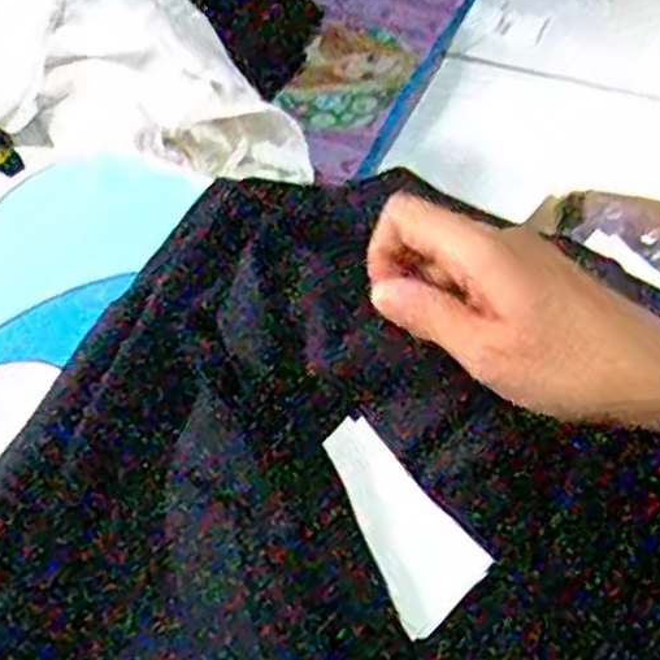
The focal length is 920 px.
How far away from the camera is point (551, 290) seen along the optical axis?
0.318m

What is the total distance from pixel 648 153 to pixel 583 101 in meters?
0.086

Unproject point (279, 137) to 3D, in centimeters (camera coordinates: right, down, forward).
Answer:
(-4.4, -17.1, 80.8)

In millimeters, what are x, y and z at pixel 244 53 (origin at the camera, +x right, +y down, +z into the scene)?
(-93, -303, 999)

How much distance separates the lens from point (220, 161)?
793 mm

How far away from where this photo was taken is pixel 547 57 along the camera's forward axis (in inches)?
40.80

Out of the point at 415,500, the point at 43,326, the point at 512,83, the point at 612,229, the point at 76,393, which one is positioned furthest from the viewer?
the point at 512,83

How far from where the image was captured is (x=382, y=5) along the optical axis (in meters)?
0.998

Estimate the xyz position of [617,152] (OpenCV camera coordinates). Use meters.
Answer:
(0.300, -0.185, 0.934)

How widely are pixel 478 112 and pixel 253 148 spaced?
0.950 ft

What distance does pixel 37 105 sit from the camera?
841 millimetres

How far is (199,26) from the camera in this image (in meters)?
0.879

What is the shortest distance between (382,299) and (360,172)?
520mm

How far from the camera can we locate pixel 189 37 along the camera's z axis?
2.830 feet

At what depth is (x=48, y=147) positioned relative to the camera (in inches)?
33.36

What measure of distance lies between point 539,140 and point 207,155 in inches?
14.85

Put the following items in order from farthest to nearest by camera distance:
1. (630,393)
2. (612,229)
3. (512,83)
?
(512,83) > (612,229) > (630,393)

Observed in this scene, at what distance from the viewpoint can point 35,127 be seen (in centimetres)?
84.7

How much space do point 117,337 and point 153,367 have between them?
23mm

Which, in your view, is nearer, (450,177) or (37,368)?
(37,368)

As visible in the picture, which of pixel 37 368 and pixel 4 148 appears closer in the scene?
pixel 37 368

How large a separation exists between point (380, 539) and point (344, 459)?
0.040 m

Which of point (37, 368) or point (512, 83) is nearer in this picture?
point (37, 368)
